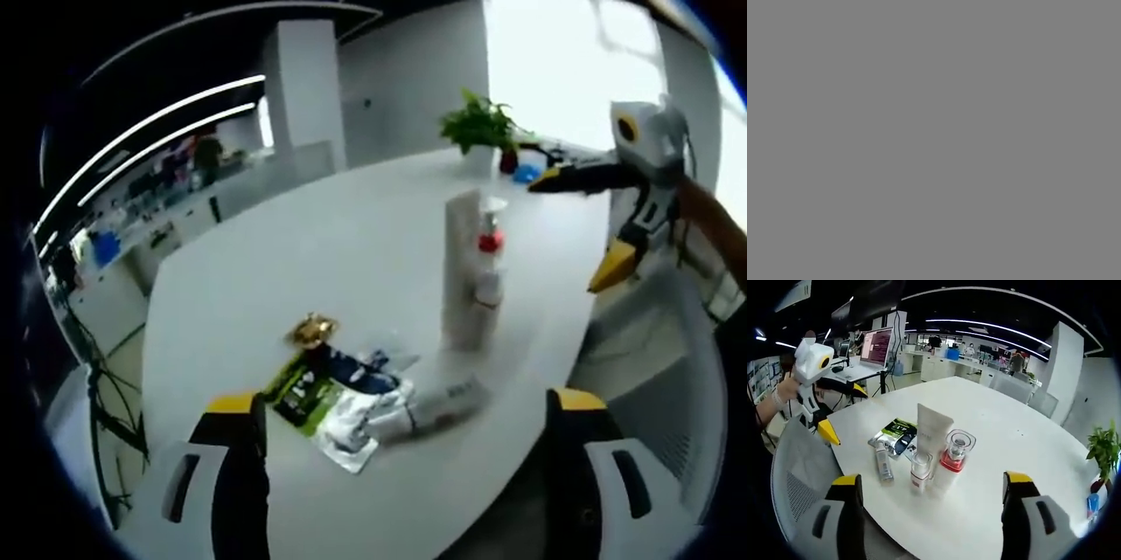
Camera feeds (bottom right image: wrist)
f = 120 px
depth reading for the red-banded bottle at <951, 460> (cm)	16.8
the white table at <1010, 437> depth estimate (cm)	43.8
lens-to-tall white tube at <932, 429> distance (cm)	17.7
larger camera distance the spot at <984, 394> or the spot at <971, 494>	spot at <984, 394>
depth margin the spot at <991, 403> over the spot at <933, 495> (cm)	46.5
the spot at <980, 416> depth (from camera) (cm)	55.2
